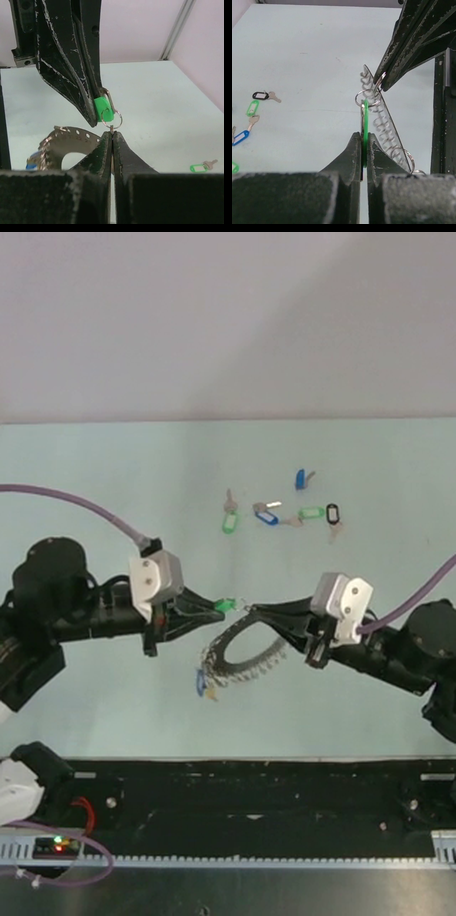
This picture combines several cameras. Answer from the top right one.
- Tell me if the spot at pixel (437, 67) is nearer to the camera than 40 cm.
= No.
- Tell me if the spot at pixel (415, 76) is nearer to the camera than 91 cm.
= Yes.
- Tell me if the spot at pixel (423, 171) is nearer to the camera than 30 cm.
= No.
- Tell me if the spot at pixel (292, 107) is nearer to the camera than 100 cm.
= Yes.
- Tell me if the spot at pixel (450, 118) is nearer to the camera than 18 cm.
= No.
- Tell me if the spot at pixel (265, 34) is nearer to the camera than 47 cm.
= No.
